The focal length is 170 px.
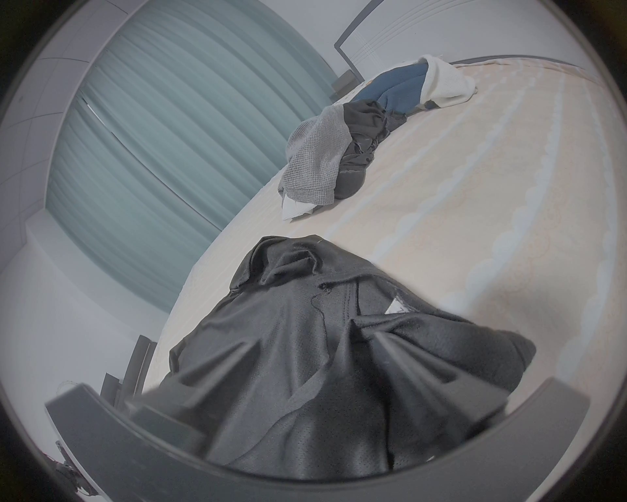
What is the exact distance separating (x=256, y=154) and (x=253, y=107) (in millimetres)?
387

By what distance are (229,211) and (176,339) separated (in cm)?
122.9

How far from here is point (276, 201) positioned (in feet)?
1.67

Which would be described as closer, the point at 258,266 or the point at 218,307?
the point at 258,266

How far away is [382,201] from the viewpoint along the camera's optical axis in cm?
18.1

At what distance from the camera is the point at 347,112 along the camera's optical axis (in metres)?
0.25

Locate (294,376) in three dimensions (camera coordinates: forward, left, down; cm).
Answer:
(10.9, 1.4, 9.4)

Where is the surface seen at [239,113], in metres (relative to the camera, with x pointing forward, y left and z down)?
(1.023, 0.575, -1.076)

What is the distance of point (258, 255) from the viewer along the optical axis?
0.655 ft

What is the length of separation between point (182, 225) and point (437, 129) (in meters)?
1.85

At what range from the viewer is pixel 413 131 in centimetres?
23.2

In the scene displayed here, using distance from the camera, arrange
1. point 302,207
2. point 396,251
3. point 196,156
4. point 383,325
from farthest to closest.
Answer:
point 196,156 → point 302,207 → point 396,251 → point 383,325

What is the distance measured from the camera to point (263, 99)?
3.313 ft

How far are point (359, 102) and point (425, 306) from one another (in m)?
0.36

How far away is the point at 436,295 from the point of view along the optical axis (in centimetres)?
9.2

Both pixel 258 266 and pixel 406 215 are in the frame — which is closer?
pixel 406 215

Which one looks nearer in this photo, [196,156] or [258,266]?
[258,266]

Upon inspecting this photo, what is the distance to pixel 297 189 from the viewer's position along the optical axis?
0.24 meters

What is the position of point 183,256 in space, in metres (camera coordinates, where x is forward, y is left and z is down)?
(1.515, 1.361, 0.052)

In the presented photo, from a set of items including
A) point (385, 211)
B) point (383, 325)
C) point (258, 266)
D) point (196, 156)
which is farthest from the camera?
point (196, 156)

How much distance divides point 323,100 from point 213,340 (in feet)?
5.51

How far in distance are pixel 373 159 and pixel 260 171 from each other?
129.1 cm

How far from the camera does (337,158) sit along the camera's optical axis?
0.23 m
